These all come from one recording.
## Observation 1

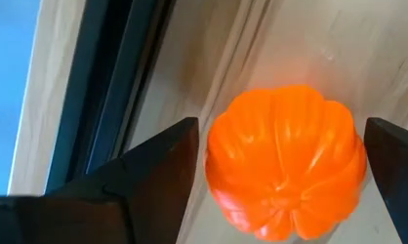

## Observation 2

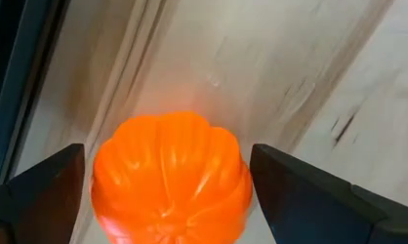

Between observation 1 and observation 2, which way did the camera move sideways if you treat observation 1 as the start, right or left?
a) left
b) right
b) right
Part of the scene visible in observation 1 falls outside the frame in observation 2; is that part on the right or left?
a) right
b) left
b) left
